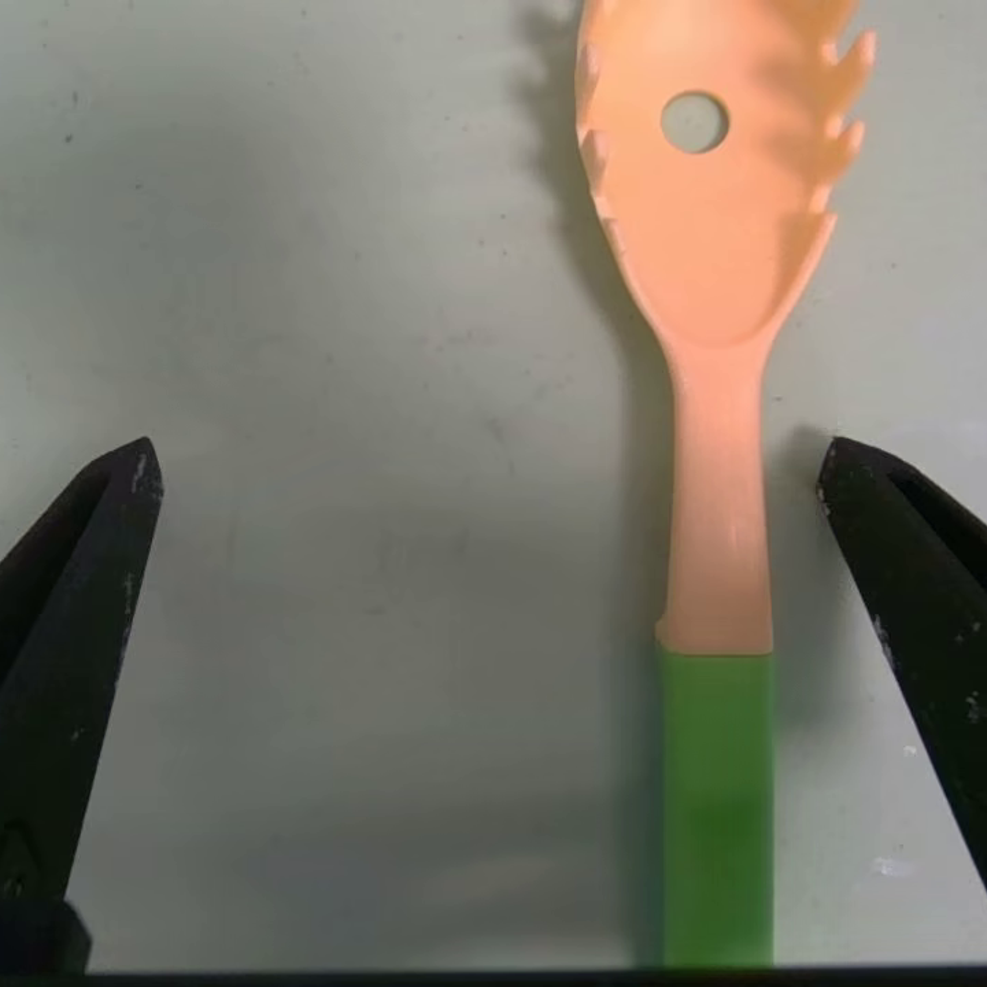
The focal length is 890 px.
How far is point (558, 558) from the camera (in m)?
0.130
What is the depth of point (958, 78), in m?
0.127
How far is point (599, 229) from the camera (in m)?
0.131
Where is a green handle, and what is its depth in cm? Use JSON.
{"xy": [716, 687], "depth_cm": 12.1}
